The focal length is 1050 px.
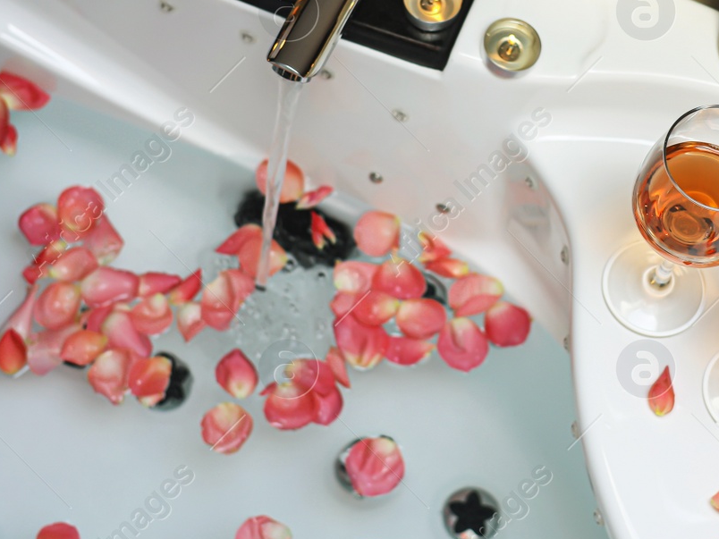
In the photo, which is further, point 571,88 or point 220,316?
point 220,316

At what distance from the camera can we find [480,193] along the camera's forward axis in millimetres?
1012

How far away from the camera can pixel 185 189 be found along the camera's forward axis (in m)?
1.20

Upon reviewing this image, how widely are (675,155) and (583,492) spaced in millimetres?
460

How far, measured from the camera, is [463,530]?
110 cm

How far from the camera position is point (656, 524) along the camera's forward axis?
0.76 m

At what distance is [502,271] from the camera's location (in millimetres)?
1087

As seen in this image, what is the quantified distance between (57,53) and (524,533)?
70cm

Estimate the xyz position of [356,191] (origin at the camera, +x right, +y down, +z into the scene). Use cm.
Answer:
(0, -8, 114)

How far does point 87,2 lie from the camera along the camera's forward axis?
104 cm

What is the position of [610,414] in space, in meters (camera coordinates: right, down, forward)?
(0.19, 0.11, 0.79)

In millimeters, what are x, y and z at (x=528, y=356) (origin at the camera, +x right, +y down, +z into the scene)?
(180, 92, 1105)

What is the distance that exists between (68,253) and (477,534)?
1.77ft

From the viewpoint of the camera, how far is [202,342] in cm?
119

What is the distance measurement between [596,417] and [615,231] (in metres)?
0.16

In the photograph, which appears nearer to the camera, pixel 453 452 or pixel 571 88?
pixel 571 88

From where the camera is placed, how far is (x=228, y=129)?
3.72ft

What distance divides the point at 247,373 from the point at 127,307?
0.49 ft

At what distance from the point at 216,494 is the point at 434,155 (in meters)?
0.43

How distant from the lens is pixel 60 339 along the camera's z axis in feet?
3.85

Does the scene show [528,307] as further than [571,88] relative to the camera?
Yes
